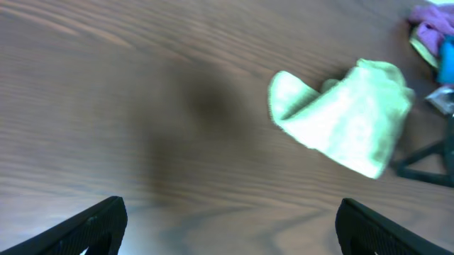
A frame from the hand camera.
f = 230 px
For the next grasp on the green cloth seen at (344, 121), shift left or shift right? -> right
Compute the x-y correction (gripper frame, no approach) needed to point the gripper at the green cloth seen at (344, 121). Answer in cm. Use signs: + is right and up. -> [17.4, -7.1]
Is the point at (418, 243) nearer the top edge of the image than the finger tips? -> no
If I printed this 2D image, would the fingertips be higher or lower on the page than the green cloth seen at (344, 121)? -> lower
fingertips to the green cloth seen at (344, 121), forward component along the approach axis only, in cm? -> 24.5
